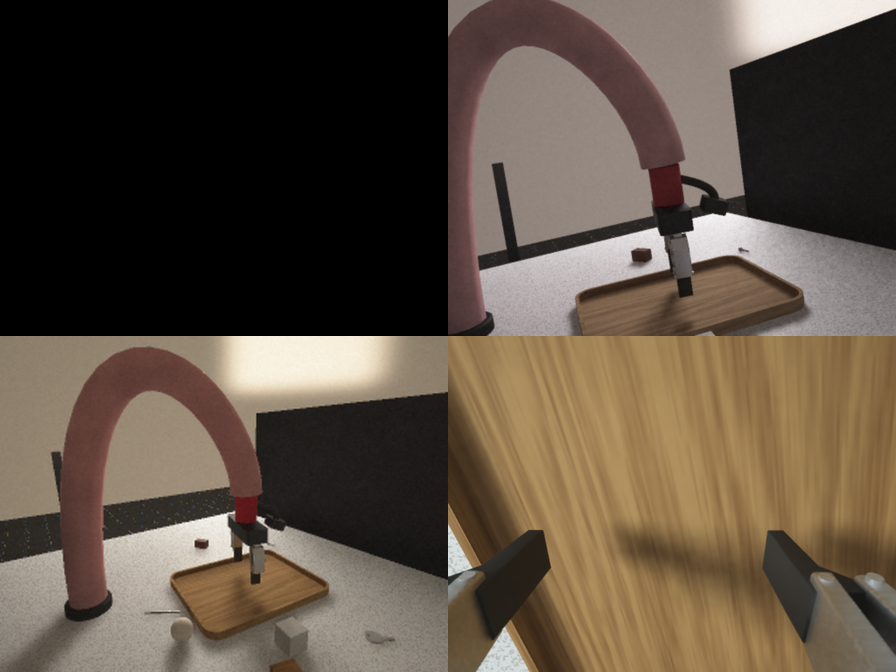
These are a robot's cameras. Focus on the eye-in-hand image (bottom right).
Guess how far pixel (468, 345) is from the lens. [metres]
around 0.116 m
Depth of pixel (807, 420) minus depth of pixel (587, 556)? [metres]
around -0.029 m
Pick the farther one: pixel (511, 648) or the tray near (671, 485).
pixel (511, 648)
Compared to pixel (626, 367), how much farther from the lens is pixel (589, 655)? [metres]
around 0.063 m
